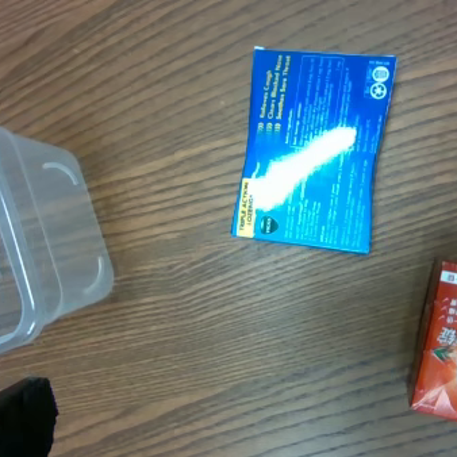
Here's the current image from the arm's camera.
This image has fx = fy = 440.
The blue box is roughly 73 mm across.
From the lens, the blue box is about 248 mm away.
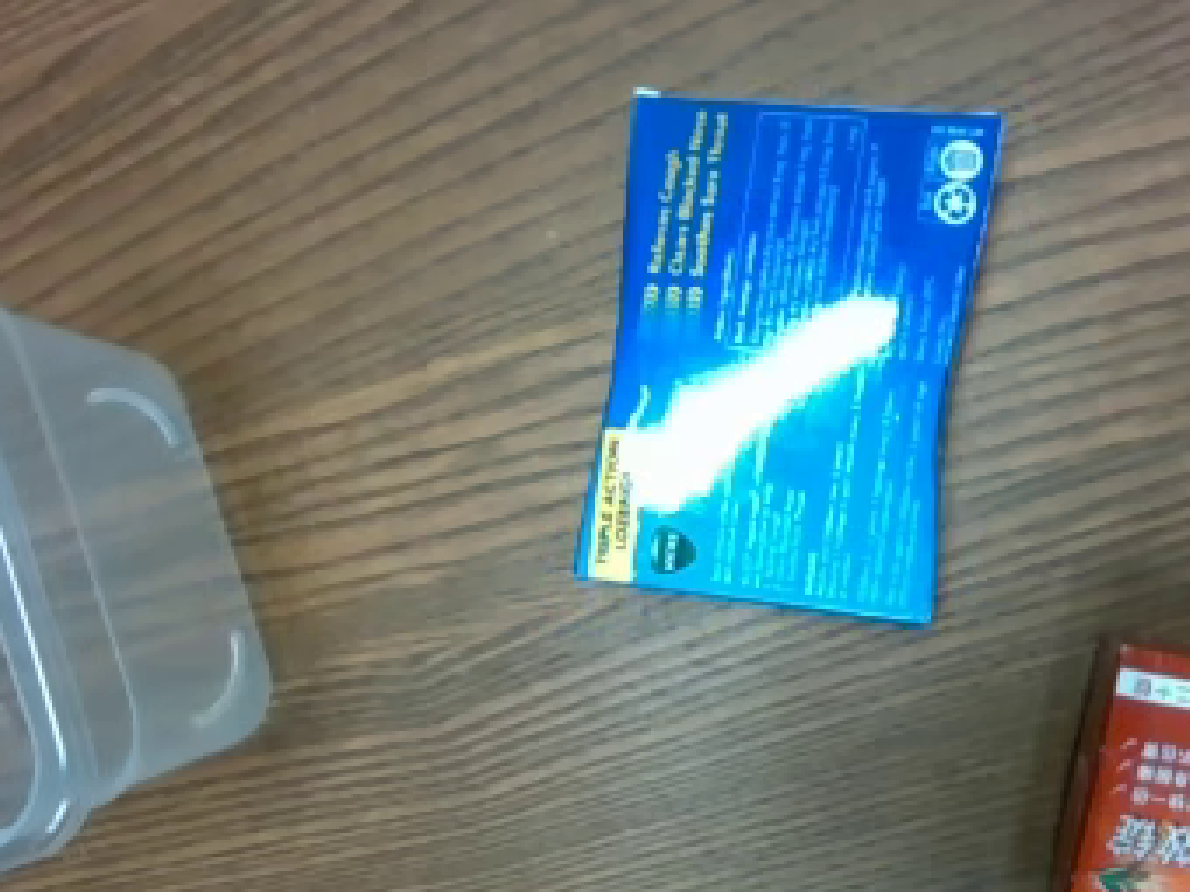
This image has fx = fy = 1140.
From the lens, the blue box is about 249 mm away.
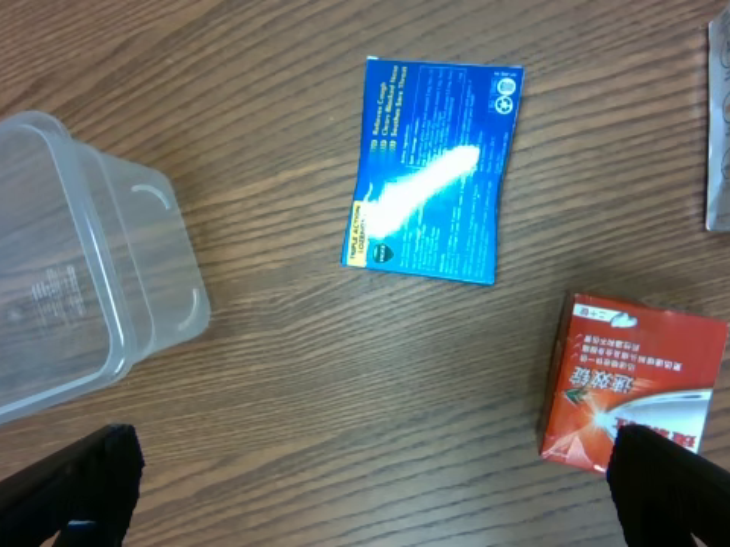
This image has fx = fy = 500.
From the lens, the blue box at (438, 107) is about 253 mm away.
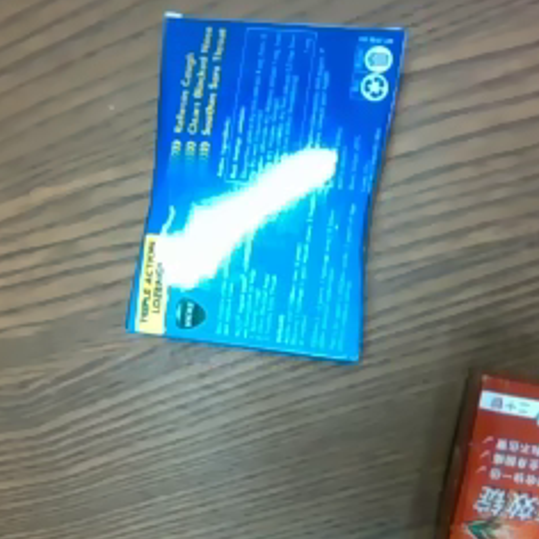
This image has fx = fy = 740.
From the lens, the blue box is about 249 mm away.
